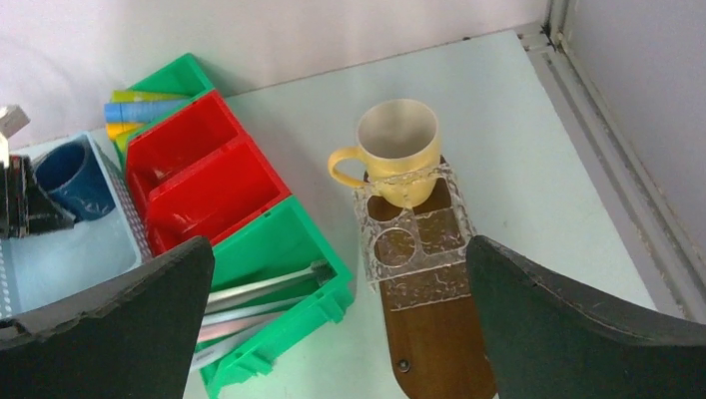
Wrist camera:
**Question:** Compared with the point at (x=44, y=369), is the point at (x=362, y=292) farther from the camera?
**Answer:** Yes.

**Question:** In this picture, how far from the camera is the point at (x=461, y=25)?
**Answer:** 0.662 m.

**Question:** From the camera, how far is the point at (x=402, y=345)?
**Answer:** 0.403 m.

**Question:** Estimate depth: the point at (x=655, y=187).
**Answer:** 0.508 m.

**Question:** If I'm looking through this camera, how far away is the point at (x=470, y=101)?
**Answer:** 0.586 m.

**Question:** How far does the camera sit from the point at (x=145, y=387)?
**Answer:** 0.097 m.

